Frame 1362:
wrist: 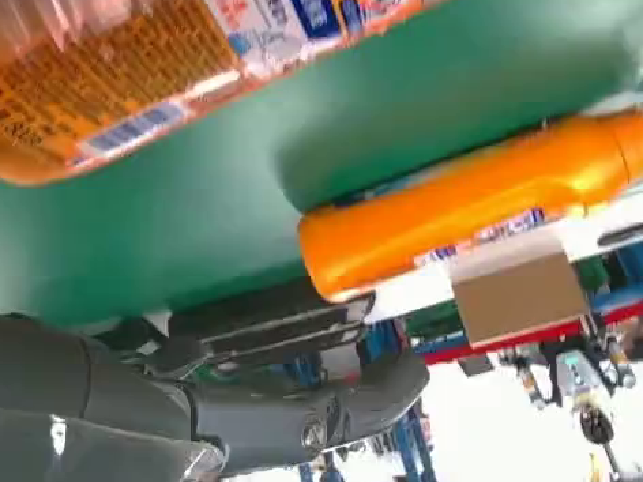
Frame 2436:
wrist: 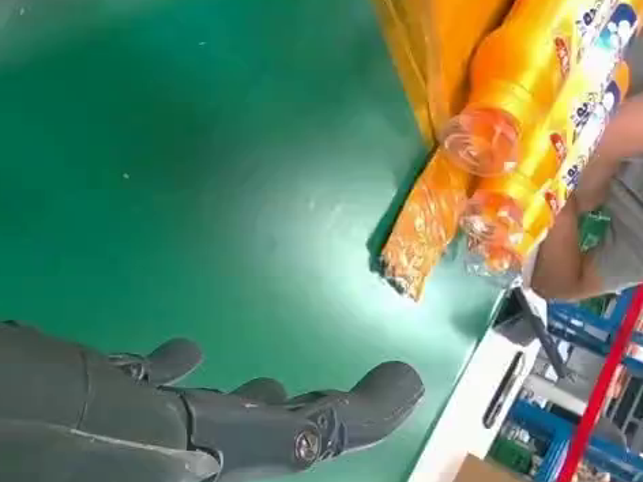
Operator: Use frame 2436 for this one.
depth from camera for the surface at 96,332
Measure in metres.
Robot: 0.272 meters
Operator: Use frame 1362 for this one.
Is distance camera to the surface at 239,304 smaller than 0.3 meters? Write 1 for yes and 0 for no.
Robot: 0
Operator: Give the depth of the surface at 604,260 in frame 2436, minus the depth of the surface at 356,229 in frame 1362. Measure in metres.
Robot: 0.563 meters
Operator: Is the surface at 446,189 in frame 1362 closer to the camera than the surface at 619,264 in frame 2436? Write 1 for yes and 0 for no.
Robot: 1
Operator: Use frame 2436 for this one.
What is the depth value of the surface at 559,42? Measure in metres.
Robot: 0.491 meters
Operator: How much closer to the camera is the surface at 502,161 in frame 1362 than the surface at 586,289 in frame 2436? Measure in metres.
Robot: 0.645 meters
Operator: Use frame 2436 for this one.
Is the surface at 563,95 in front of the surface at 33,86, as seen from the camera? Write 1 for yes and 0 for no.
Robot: 0
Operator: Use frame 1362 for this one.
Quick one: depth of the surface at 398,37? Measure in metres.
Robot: 0.273 meters
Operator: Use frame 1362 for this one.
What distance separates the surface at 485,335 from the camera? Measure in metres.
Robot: 1.174 meters
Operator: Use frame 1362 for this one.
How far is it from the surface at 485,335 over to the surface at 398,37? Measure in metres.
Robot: 0.984 meters
